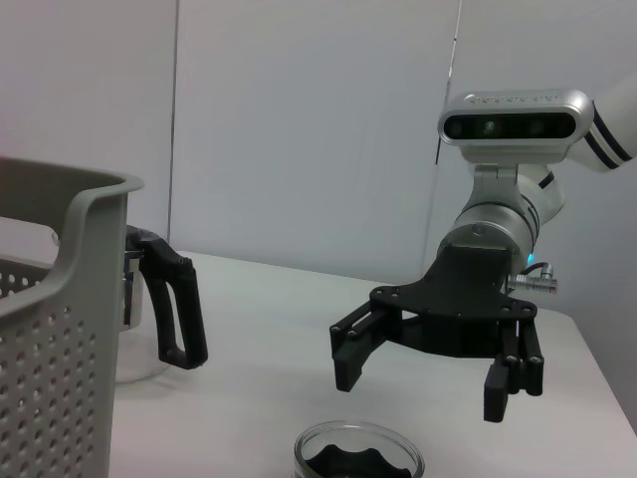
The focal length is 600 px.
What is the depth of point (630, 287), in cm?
77.5
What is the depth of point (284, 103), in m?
0.828
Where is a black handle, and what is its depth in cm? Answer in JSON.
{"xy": [162, 266], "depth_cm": 47.2}
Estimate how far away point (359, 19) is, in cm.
78.0
